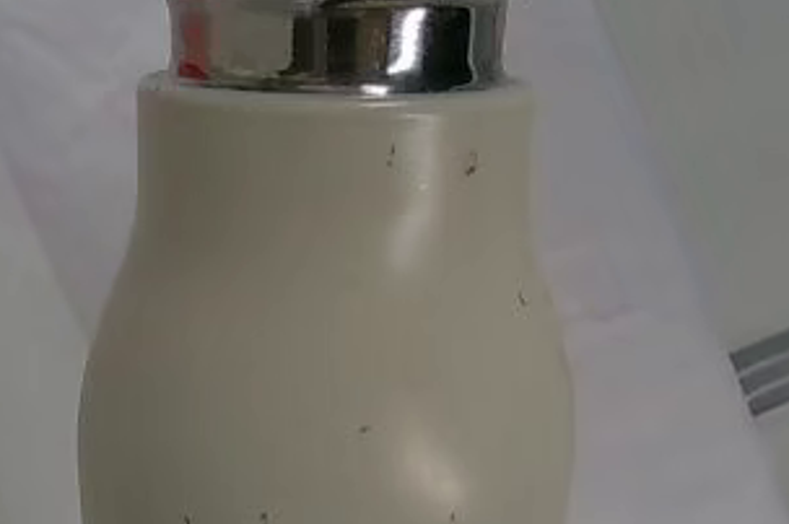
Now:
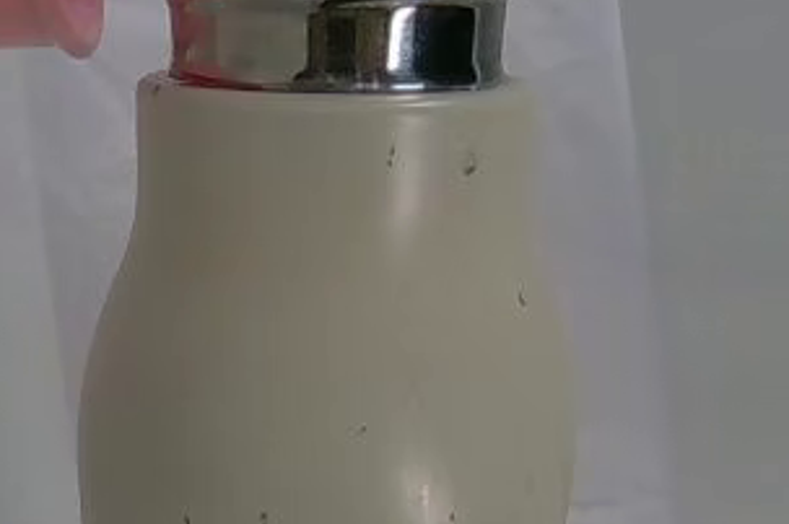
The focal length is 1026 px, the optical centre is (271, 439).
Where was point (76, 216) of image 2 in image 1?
[53, 179]
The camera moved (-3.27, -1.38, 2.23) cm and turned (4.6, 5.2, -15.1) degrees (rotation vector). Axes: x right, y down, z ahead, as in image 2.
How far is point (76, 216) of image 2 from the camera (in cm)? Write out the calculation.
Same point in image 1: (53, 179)
Lens distortion: small
Without the rotation = (53, 179) rotated by (-4.6, -5.2, 15.1) degrees = (25, 200)
Parallax in x = 25 - 76 = -51 px
Pixels from centre = 25 - 271 = -246 px
Depth = (focal length * move right - pixels from centre * move ahead) / parallax = (1026 * (-3.27) - (-246) * 2.23) / (-51) = (-3355.02 - (-548.58)) / (-51) = -2806.44 / (-51) = 55.0 cm
